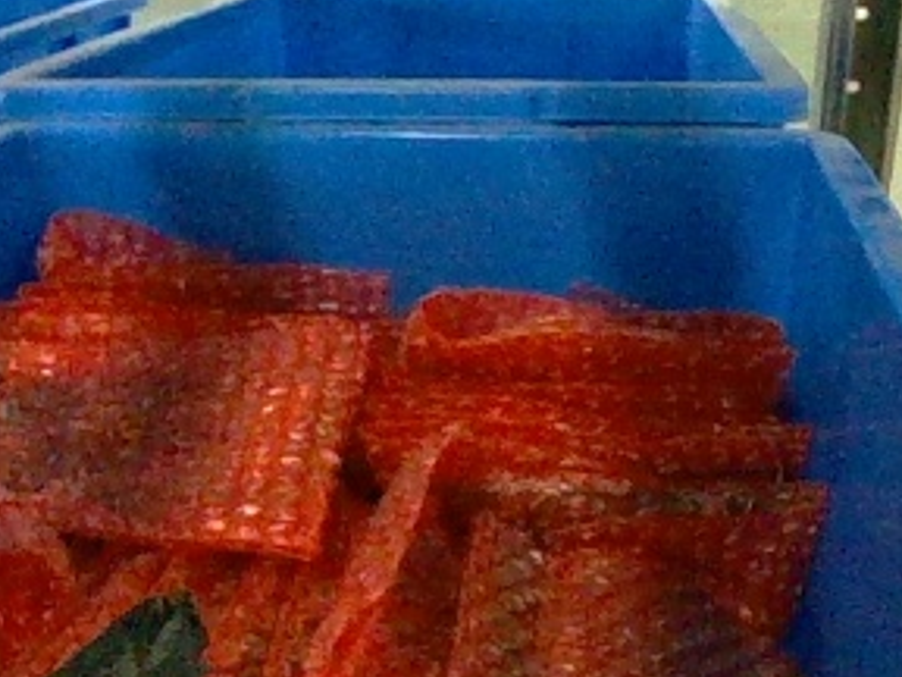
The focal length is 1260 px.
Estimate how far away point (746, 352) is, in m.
0.433
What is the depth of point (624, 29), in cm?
95.0
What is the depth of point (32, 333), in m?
0.458
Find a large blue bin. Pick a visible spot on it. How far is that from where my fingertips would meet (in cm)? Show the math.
Where the fingertips would meet: at (696, 627), depth ≈ 10.1 cm
Large blue bin: at (662, 51), depth ≈ 95.3 cm
Ahead = object depth - fingertip depth = 95.3 - 10.1 = 85.2 cm
Right of the fingertips ≈ 5.0 cm
Down from the fingertips ≈ -24.4 cm
Distance = √(ahead² + right² + down²) = √(85.2² + 5.0² + (-24.4)²) = 88.8 cm
